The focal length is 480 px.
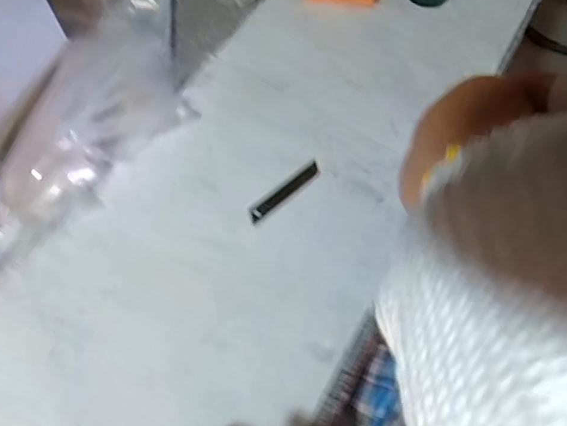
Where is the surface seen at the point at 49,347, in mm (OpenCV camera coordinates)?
(-205, 118, 436)

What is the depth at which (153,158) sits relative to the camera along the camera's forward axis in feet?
1.69

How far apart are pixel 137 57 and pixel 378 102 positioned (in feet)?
0.95

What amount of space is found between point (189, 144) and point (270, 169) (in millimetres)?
93

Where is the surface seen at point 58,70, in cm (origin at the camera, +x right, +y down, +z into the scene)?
(-24.6, -15.6, 53.4)

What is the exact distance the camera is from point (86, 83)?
1.726 feet

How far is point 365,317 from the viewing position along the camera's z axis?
0.47 meters

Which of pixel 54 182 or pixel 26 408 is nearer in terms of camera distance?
pixel 26 408

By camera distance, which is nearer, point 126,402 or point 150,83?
point 126,402

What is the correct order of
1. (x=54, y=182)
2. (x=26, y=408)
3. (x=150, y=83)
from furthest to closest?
(x=150, y=83), (x=54, y=182), (x=26, y=408)

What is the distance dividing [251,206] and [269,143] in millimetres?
82

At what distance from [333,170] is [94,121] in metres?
0.26

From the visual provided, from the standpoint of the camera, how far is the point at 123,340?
0.44 metres

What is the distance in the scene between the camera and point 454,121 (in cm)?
28.8

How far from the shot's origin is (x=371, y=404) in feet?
1.64

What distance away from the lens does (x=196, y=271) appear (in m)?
0.47

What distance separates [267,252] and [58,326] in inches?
7.86

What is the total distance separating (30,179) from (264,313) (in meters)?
0.26

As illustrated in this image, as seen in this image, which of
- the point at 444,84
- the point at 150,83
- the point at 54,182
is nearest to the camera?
the point at 54,182

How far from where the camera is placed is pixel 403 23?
0.63m

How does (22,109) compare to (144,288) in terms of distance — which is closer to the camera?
(144,288)

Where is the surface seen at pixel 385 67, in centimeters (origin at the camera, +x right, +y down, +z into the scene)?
(12.9, -18.3, 60.3)

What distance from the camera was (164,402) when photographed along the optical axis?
429 mm
